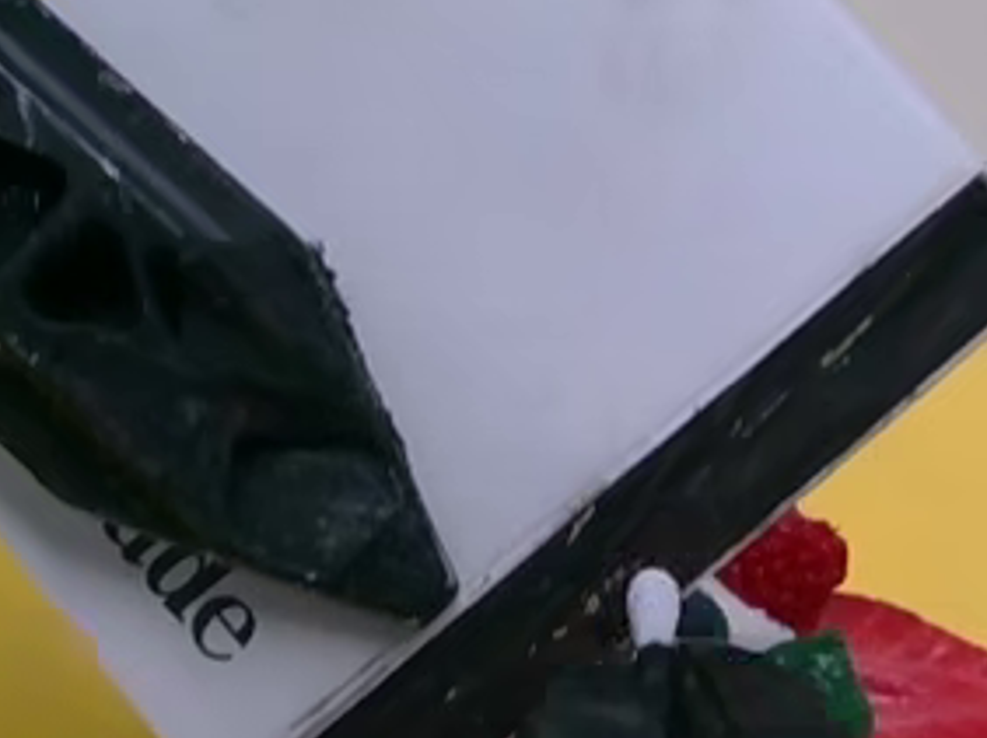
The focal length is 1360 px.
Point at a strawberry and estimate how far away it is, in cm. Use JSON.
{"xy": [792, 585], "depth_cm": 18.0}
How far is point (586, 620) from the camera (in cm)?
11.8
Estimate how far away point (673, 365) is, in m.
0.115
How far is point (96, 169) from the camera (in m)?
0.102
